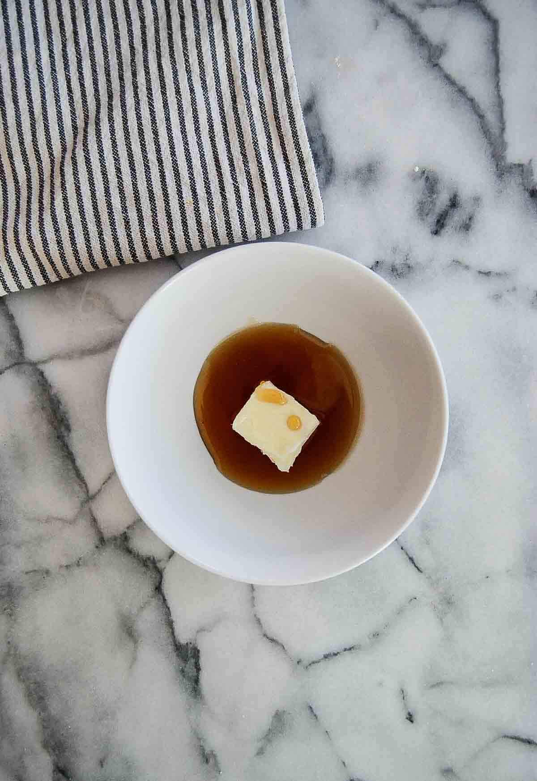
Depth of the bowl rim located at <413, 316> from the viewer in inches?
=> 17.3 inches
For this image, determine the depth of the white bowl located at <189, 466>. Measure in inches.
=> 18.6 inches
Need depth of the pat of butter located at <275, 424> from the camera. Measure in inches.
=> 18.4 inches
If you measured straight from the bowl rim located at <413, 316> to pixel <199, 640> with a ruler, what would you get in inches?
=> 7.3 inches
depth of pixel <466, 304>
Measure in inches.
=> 19.1 inches
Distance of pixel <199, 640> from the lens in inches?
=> 19.1 inches
